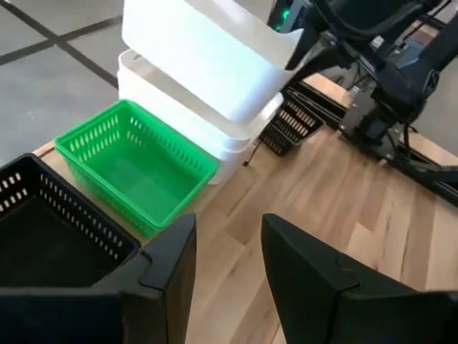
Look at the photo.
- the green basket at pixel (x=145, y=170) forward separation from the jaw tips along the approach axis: 13 in
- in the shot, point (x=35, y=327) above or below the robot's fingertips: below
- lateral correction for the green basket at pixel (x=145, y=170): left
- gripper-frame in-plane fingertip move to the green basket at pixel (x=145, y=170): 4 in to the left, 4 in down
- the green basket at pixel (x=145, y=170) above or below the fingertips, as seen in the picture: above
